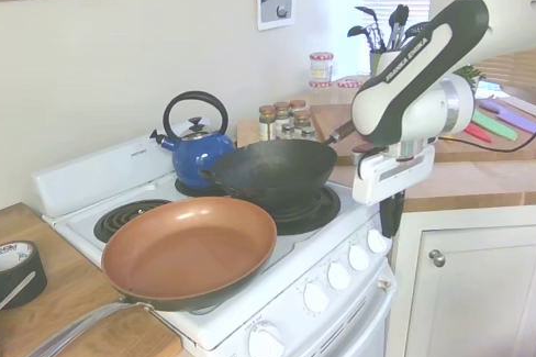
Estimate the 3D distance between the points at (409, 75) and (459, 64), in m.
0.061
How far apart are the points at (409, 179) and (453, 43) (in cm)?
35.7
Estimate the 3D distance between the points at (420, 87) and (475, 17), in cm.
10.2
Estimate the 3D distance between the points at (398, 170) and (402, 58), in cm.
27.1
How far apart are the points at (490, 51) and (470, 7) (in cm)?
5.4
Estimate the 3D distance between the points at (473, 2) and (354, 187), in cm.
35.8
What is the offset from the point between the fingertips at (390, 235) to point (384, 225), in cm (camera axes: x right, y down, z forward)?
-1.4, -2.1, -1.0
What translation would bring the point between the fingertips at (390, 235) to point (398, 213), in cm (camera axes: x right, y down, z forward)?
0.6, -4.5, -2.2
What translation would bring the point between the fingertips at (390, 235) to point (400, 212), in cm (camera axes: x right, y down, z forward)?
1.2, -4.7, -1.8
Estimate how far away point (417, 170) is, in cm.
79.6
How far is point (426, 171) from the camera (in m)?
0.815
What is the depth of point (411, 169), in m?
0.782
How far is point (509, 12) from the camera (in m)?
0.443
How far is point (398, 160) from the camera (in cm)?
74.5
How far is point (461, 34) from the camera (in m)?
0.470
